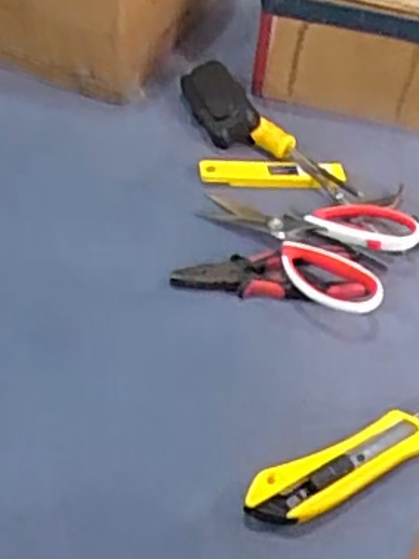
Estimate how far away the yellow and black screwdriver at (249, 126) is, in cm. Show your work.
Edges: (196, 66), (339, 200)
Actual size across the view: about 18.6 cm
Size in the image = sqrt((339 - 196)^2 + (200 - 66)^2) = 196 px
Focal length: about 840 px
Depth = focal length * actual size / size in the image = 840 * 18.6 / 196 = 79.7 cm
